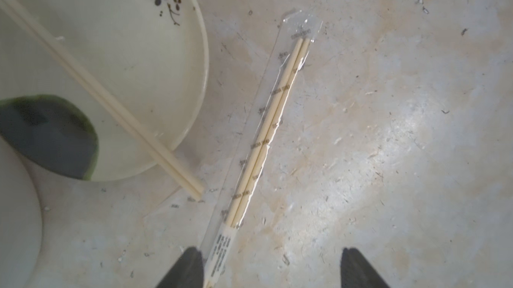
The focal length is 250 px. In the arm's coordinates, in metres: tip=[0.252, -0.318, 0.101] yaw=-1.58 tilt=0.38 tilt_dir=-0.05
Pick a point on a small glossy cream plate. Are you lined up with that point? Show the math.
Small glossy cream plate: at (70, 2)
Going straight down, the gripper lands at: (263, 178)
Gap right in the picture ≈ -0.120 m
Gap up in the picture ≈ 0.110 m
Picture right, in the arm's axes = (cos(yaw), sin(yaw)) = (cos(-1.58), sin(-1.58)) = (-0.009, -1.000)
Picture up, in the arm's axes = (-sin(yaw), cos(yaw)) = (1.000, -0.009)
Move = gap right * picture right + gap up * picture up = -0.120 * (-0.009, -1.000) + 0.110 * (1.000, -0.009) = (0.111, 0.119) m
New position = tip + move = (0.252, -0.318) + (0.111, 0.119) = (0.363, -0.199) m
Distance to move = sqrt(0.111^2 + 0.119^2) = 0.163 m
Lined up (within 0.02 m)? 0.163 >= 0.02, so no
